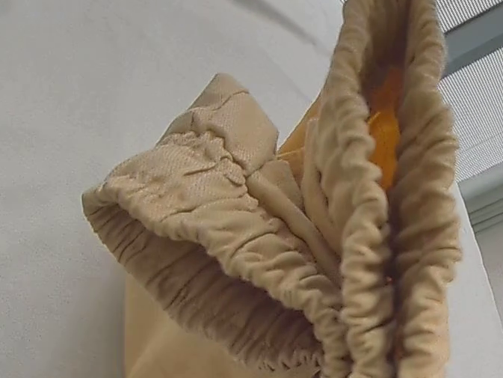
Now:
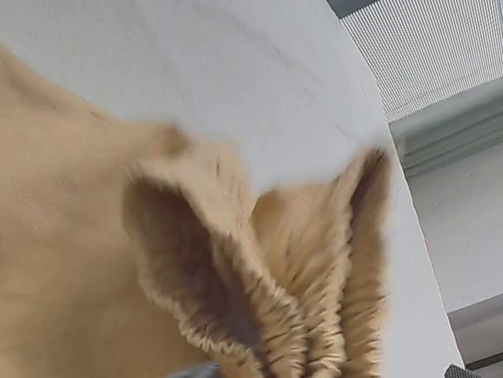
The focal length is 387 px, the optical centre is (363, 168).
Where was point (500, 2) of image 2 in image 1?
out of view
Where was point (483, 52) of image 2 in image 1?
out of view
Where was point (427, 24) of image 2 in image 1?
[496, 88]
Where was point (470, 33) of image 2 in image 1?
out of view
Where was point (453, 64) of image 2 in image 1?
out of view
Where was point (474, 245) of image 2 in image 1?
out of view
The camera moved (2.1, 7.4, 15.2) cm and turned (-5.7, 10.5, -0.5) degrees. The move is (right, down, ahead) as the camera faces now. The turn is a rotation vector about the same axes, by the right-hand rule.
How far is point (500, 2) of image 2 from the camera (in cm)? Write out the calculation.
Match in image 1: out of view, so can't triangulate
Estimated depth ≈ 144.3 cm
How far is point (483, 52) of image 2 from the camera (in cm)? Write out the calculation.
Match in image 1: out of view, so can't triangulate
Estimated depth ≈ 165.2 cm
